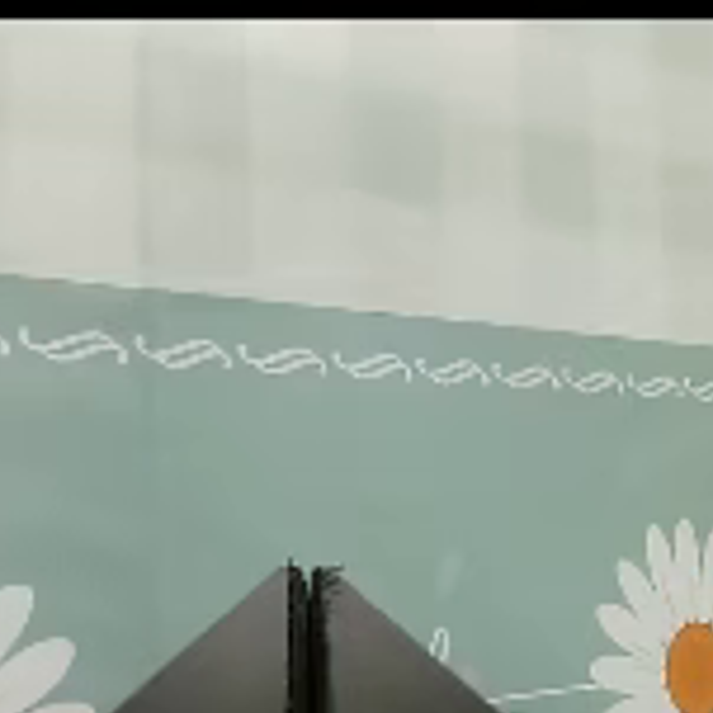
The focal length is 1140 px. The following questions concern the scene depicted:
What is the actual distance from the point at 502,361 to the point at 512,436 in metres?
0.028

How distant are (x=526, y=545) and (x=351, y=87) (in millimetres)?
175

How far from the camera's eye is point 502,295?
42.6 cm

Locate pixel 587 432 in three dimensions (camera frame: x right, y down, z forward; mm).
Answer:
(89, 29, 440)

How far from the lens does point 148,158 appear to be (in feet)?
1.147

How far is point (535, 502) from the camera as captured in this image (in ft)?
1.374

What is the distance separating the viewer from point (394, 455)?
1.264ft

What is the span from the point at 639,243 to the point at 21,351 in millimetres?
268

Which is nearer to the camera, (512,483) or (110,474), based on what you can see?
(110,474)

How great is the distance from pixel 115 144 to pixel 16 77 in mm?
33

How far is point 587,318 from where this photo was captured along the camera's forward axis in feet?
1.478

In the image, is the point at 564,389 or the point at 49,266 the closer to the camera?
the point at 49,266

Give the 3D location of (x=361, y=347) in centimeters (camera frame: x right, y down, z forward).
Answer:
(0.2, -0.3, 38.5)

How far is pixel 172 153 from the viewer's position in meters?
0.355

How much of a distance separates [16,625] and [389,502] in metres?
0.132

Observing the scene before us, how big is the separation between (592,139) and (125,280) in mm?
219

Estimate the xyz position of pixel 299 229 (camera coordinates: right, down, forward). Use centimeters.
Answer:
(-1.9, -4.2, 37.8)

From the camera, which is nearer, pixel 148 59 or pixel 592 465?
pixel 148 59

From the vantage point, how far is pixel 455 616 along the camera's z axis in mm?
389

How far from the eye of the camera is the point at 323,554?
1.187 feet

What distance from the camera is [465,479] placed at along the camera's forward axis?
401 mm
